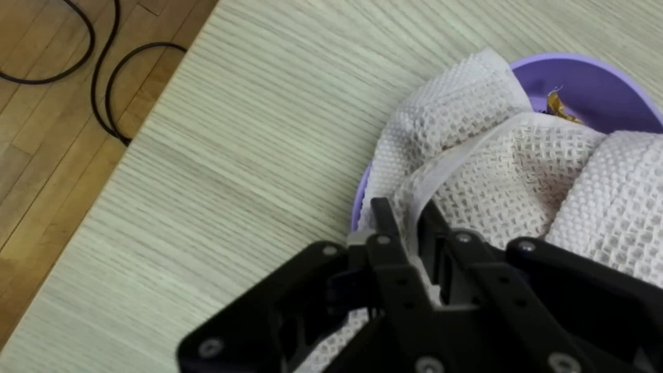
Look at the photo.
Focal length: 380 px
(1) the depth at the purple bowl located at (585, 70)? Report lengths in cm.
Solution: 20cm.
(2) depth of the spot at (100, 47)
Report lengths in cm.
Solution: 91cm.
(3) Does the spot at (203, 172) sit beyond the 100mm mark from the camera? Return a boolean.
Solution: True
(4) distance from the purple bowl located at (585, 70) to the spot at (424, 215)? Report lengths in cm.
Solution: 14cm.
